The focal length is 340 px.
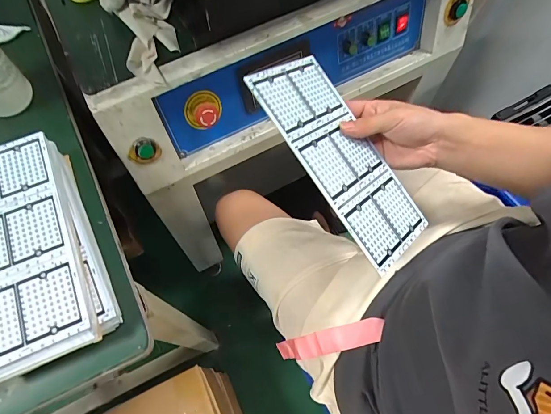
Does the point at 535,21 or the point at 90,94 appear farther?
the point at 535,21

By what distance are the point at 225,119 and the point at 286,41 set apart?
16.6cm

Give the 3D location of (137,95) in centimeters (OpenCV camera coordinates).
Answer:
(-19.7, -15.7, 49.1)

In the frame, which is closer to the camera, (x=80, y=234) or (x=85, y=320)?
(x=85, y=320)

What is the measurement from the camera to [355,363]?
0.425 m

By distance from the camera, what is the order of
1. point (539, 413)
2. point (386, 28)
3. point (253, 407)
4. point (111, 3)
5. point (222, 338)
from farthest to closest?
point (222, 338) → point (253, 407) → point (386, 28) → point (111, 3) → point (539, 413)

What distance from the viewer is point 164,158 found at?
1.856 feet

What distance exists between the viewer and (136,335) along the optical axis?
35.5cm

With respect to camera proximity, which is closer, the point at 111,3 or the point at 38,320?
the point at 38,320

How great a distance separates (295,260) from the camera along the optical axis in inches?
20.99

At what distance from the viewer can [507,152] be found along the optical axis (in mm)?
396

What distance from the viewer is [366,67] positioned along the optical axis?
697 millimetres

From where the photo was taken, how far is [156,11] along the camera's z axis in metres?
0.557

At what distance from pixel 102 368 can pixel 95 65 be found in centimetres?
42.5

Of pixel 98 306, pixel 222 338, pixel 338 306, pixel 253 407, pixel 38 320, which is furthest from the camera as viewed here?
pixel 222 338

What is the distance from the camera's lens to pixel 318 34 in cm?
58.3

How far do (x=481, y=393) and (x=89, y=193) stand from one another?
441 millimetres

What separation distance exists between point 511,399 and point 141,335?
321 millimetres

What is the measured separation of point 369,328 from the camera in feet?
1.381

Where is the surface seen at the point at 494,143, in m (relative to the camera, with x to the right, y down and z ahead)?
(0.241, -0.068, 0.396)

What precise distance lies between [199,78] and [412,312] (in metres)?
0.429

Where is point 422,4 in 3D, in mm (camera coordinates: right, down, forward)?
(262, -362, 653)

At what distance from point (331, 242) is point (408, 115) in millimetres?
252
